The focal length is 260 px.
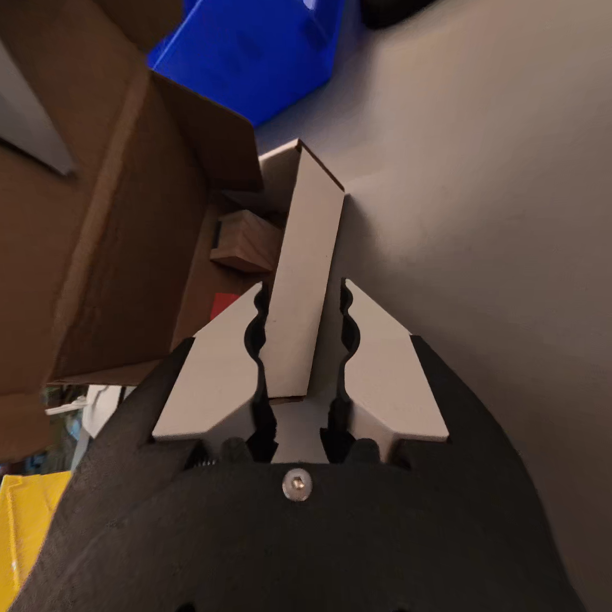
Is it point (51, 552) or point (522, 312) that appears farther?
point (522, 312)

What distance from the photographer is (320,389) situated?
16.9cm

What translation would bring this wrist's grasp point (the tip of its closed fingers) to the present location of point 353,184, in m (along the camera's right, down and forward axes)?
(0.036, -0.076, 0.038)

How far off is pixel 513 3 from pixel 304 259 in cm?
18.5

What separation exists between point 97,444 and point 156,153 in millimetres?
132

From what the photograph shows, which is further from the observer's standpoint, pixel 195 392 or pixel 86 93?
pixel 86 93

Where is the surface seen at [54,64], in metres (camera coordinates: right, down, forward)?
(-0.089, -0.085, 0.090)

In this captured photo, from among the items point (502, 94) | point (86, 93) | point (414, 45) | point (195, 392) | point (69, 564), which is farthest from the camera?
point (414, 45)

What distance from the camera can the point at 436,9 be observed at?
7.00 inches

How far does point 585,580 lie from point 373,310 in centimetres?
11.4

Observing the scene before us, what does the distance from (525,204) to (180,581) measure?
0.566ft

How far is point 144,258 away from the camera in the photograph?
12.9cm

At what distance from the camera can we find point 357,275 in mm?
171

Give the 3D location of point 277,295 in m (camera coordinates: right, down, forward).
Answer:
(-0.016, -0.006, 0.143)

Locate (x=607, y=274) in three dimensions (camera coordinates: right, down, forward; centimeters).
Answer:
(11.6, -1.2, 9.9)

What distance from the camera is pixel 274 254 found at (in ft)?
0.68

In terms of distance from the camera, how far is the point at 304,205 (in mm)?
155

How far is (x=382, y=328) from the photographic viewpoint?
0.318ft

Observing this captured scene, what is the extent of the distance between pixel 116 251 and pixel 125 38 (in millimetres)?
89

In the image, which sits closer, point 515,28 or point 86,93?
point 86,93

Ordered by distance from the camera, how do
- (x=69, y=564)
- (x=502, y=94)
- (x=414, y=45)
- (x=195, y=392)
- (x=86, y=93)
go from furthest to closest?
(x=414, y=45) → (x=502, y=94) → (x=86, y=93) → (x=195, y=392) → (x=69, y=564)

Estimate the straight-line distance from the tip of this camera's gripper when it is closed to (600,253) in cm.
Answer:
12.8

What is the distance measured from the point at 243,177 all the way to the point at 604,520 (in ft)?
0.77

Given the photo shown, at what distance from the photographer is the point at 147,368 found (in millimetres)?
132

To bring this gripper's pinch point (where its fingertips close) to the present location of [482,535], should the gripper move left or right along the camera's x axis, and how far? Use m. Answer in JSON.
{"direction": "right", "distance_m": 0.030}

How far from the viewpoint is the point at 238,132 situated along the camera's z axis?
0.476 feet

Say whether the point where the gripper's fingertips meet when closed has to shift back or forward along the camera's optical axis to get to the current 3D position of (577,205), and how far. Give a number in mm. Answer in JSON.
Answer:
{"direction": "back", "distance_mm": 44}
